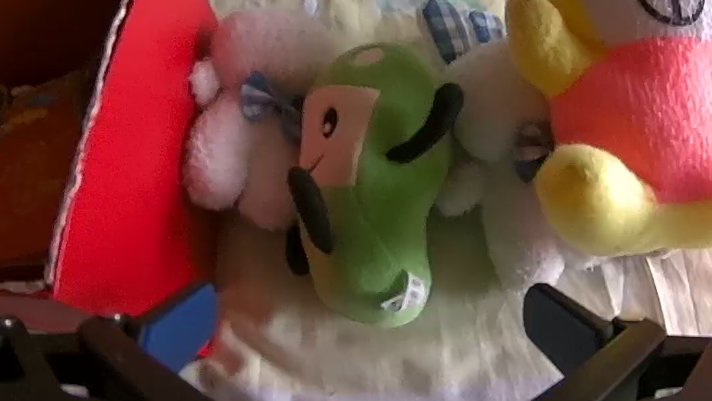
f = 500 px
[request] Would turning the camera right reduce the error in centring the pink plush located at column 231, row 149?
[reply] No.
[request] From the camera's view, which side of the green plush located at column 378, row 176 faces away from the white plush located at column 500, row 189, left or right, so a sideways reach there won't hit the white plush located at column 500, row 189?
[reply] Left.
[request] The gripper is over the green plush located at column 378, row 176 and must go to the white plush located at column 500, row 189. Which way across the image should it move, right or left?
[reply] Right.
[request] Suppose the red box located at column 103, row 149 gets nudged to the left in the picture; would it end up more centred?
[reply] No.
